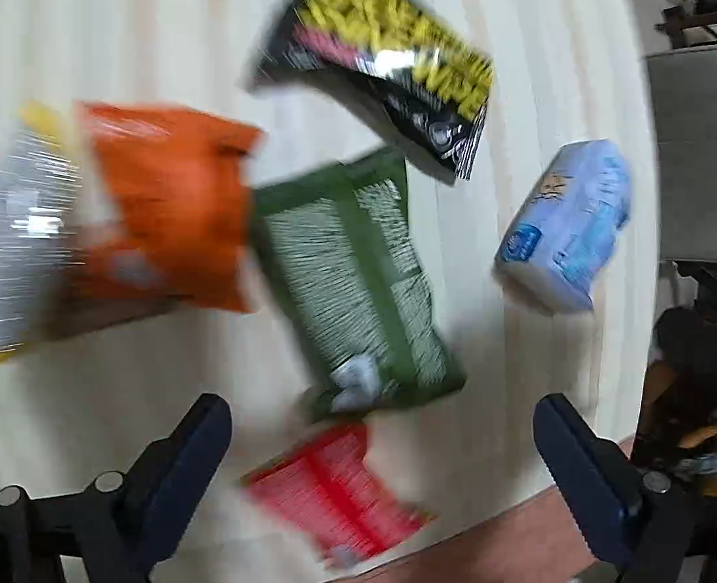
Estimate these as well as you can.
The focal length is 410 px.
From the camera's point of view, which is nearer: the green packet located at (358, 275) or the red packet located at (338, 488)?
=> green packet
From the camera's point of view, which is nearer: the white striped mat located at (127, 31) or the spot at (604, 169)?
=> white striped mat located at (127, 31)
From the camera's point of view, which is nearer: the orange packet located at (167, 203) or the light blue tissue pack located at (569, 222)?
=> orange packet
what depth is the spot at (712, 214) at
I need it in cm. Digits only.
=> 50.8
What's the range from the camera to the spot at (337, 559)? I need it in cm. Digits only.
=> 20.5
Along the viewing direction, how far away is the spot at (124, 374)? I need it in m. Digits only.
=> 0.174
